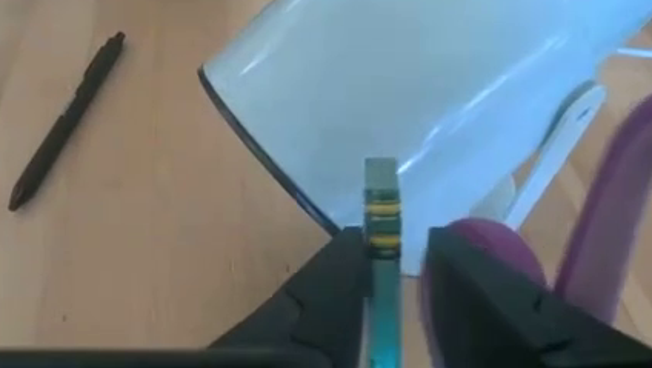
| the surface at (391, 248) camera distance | 94 mm |
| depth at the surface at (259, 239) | 251 mm |
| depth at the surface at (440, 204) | 162 mm |
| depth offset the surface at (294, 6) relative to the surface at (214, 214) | -105 mm |
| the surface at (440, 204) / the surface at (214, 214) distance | 137 mm |
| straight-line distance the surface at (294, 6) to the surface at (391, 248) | 93 mm |
